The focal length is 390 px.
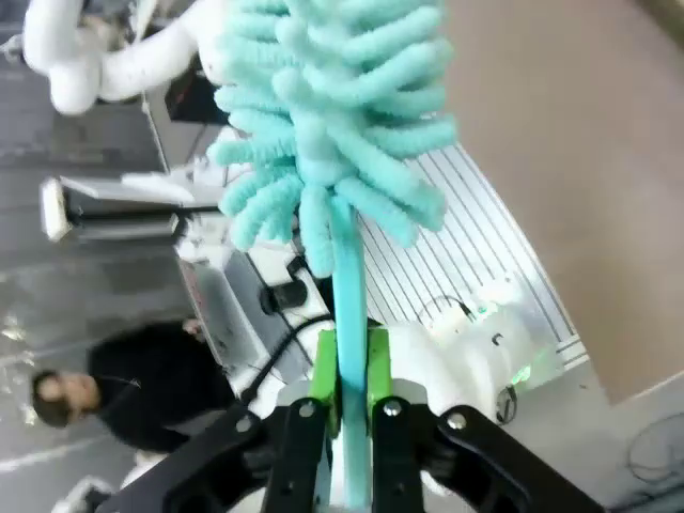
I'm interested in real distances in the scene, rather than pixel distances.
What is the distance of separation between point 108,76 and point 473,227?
847 mm

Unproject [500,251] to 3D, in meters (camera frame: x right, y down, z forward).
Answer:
(0.321, -0.025, 0.738)

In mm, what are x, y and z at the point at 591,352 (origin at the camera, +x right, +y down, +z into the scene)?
(389, 137, 504)

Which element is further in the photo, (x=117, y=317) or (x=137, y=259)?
(x=137, y=259)

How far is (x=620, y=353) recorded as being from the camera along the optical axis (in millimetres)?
472

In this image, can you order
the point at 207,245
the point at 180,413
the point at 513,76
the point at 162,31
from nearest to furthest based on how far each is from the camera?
the point at 513,76
the point at 162,31
the point at 207,245
the point at 180,413

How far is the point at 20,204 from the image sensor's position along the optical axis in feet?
7.612

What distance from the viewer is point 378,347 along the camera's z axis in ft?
0.423

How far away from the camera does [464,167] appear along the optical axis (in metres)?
0.769

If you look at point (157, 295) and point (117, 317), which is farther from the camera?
point (157, 295)

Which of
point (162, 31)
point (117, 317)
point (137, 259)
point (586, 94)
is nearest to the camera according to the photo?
point (586, 94)

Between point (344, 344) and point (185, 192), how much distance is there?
0.912 meters

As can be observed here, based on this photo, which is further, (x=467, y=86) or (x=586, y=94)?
(x=467, y=86)

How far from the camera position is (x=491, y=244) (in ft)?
2.463

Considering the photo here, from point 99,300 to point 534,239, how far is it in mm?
3006

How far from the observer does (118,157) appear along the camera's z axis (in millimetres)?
3228

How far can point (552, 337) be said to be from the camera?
677 millimetres

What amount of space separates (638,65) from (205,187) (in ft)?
3.485

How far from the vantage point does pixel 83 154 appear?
116.31 inches

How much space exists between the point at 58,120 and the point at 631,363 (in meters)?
4.274

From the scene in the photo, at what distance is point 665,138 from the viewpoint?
389 mm

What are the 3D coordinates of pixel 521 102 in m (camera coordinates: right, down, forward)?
(0.287, -0.260, 0.536)

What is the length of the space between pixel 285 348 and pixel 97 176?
9.917 ft
